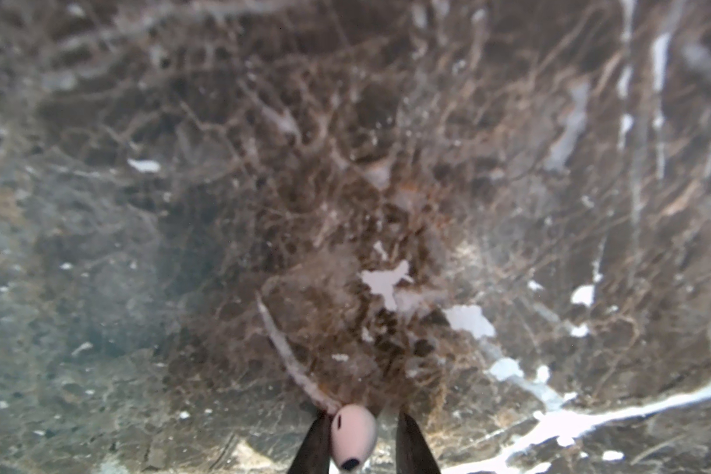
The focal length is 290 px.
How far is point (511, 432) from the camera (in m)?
0.096
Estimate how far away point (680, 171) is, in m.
0.062
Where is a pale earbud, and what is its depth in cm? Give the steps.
Position in the image: (354, 422)
Endpoints: (330, 437), (376, 437)
Size in the image = 376 - 330 = 46 px
Actual size ≈ 1.3 cm
Depth = focal length * actual size / size in the image = 290 * 1.3 / 46 = 8.2 cm
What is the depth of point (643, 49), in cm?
5.3
